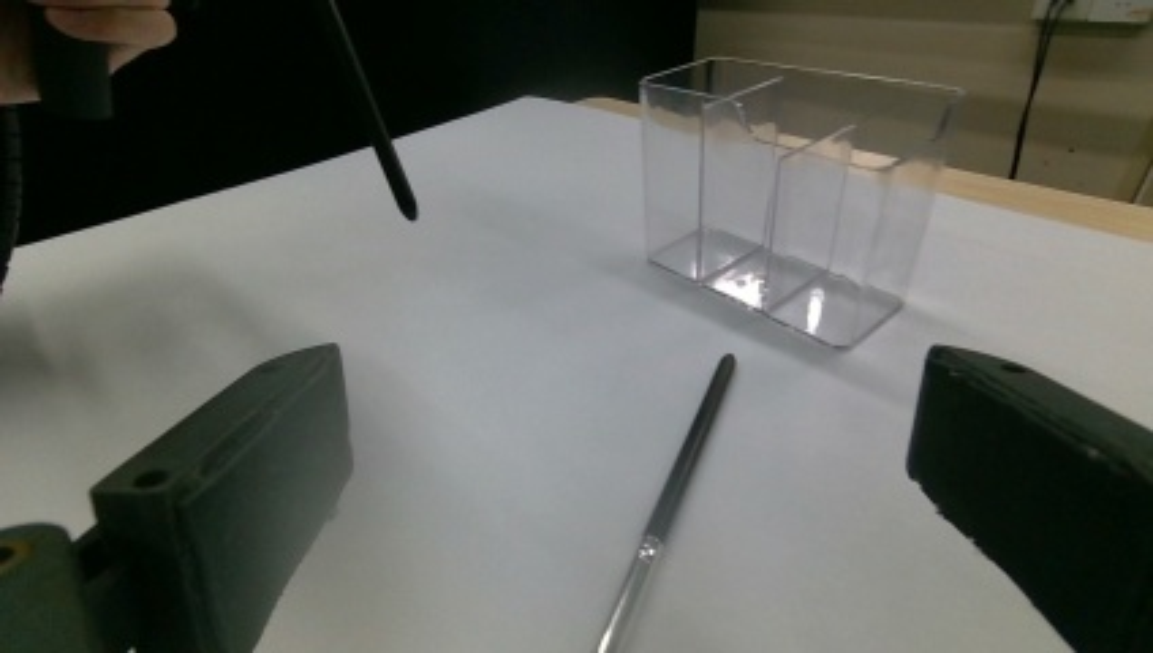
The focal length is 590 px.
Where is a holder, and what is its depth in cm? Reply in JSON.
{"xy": [795, 153], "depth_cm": 23.5}
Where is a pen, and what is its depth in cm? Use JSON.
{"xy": [659, 526], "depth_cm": 19.4}
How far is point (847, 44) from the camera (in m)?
1.359
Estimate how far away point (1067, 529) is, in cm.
6.6
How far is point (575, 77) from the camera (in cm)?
118.5
